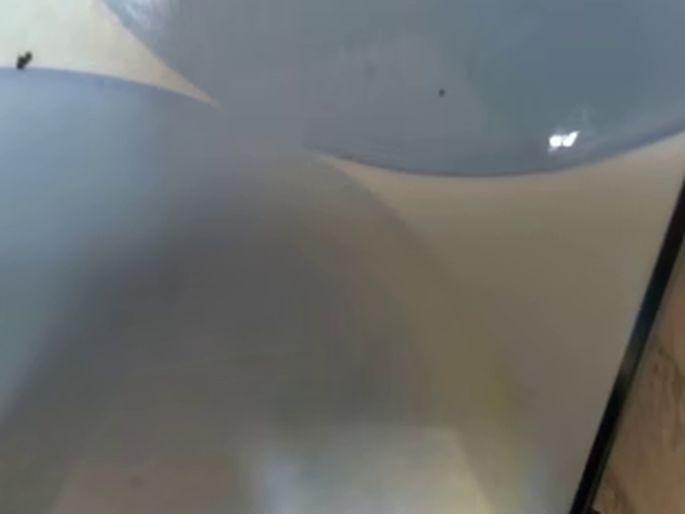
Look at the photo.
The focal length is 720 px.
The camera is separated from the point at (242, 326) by seven centimetres.
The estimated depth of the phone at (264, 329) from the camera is seven centimetres.
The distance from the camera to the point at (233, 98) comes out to six centimetres.
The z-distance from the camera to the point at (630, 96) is seven centimetres.
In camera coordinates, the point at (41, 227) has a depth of seven centimetres.
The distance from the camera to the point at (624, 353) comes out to eight centimetres.
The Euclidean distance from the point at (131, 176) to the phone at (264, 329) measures two centimetres.
